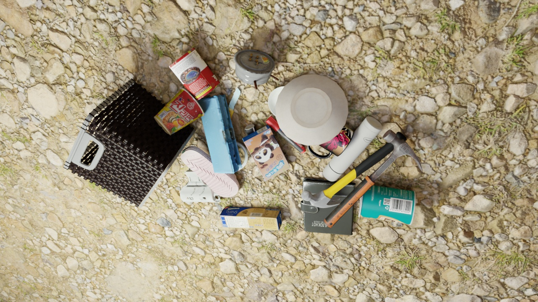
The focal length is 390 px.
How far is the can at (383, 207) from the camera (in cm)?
111.2
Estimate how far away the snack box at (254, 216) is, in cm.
131.8
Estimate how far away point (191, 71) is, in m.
1.01
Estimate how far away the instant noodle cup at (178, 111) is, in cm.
107.9
